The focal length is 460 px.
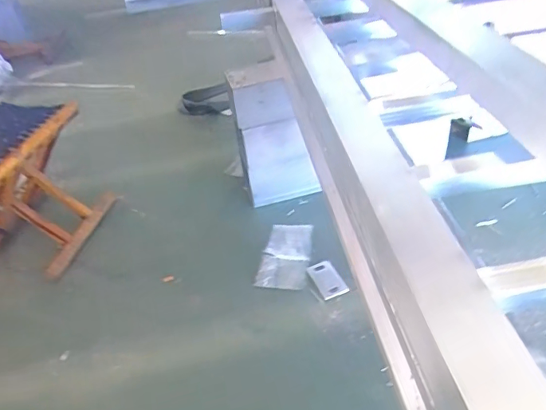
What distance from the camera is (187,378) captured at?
828mm

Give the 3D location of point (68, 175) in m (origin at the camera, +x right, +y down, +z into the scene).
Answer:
(-0.555, -0.081, 1.245)

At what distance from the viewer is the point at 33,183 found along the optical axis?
1.073 meters

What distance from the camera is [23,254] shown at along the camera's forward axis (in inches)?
40.42

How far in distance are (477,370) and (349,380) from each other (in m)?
0.555

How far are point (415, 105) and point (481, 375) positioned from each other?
314mm

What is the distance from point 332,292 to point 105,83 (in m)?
1.174

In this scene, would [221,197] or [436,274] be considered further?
[221,197]

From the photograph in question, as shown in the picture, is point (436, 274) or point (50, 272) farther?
point (50, 272)

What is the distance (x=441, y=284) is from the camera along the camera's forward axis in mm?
317

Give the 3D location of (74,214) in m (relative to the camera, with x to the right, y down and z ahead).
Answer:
(-0.489, 0.023, 1.129)

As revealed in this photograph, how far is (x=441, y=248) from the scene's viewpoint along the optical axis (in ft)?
1.130

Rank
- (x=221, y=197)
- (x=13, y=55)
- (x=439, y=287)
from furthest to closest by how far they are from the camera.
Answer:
(x=13, y=55), (x=221, y=197), (x=439, y=287)

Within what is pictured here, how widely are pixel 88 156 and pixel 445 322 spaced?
1120mm

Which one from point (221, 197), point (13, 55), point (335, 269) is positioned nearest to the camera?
point (335, 269)

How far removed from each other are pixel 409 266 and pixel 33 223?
0.937 meters

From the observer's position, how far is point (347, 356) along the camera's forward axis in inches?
32.11

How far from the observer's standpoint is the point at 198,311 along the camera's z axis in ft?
2.978

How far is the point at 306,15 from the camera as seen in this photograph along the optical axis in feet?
2.636

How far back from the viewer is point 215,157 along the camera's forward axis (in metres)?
1.200

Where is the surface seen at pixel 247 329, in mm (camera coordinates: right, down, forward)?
(-48, 237, 870)

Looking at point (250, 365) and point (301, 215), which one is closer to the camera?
point (250, 365)

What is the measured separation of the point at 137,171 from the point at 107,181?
0.088 m
